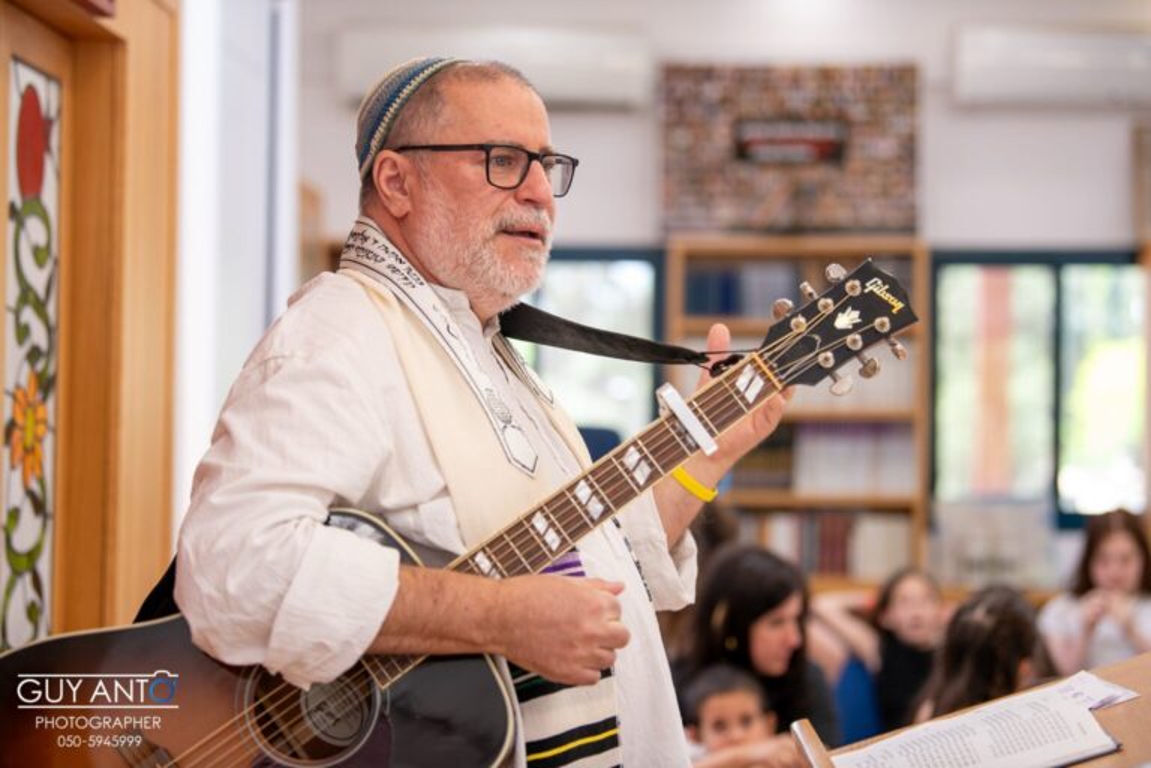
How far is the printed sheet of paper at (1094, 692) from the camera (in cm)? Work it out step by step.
Edge pixels: (1059, 682), (1138, 694)
Real size ≈ 9.3 cm
Size in pixels = sqrt((1138 - 1059)^2 + (694 - 682)^2) = 80 px
Focal length ≈ 1480 px
Depth = focal length * real size / size in pixels = 1480 * 9.3 / 80 = 172.1 cm
